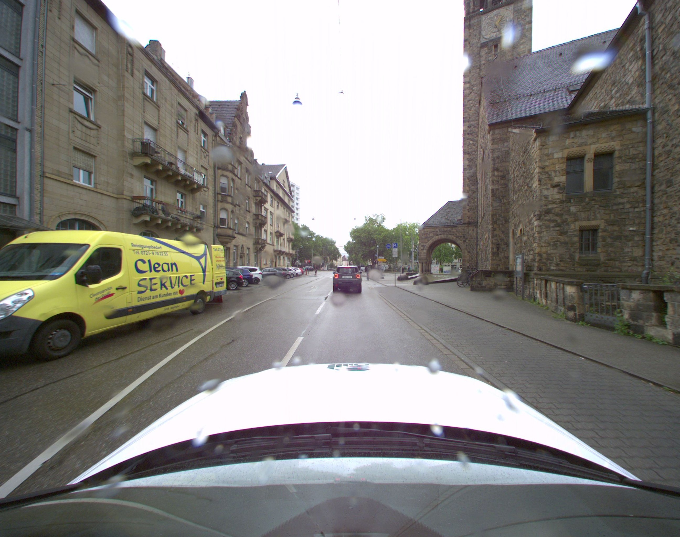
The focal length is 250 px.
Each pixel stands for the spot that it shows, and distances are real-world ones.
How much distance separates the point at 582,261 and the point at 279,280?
25.6 metres

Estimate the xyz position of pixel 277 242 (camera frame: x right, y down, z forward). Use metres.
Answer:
(-13.99, -5.10, 52.67)

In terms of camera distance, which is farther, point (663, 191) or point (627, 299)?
point (663, 191)

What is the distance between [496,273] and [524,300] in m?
4.38

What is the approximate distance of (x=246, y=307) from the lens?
383 inches

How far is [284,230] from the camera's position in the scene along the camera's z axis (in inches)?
2273

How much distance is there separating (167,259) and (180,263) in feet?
1.89

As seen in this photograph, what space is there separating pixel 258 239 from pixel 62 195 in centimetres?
2584

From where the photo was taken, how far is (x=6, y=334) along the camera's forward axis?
3.95 metres

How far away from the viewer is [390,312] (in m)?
8.43

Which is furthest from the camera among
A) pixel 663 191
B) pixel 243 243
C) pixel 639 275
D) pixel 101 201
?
pixel 243 243

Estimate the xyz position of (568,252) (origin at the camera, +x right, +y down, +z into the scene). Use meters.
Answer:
(8.63, -0.55, 9.83)

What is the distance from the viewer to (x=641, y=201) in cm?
896

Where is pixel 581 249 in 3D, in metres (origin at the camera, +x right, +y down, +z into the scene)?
(10.16, -0.74, 10.93)

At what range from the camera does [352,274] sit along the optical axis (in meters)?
15.2

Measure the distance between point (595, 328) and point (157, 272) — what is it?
35.8 ft

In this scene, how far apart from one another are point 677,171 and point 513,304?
19.5 ft

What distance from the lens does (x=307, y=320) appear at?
283 inches

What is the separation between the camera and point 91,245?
16.9ft

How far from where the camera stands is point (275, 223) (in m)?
50.1

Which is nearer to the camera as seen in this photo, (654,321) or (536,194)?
(654,321)

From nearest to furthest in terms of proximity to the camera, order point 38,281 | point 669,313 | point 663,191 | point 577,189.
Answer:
point 38,281
point 669,313
point 663,191
point 577,189

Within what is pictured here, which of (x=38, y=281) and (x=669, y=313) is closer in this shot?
(x=38, y=281)
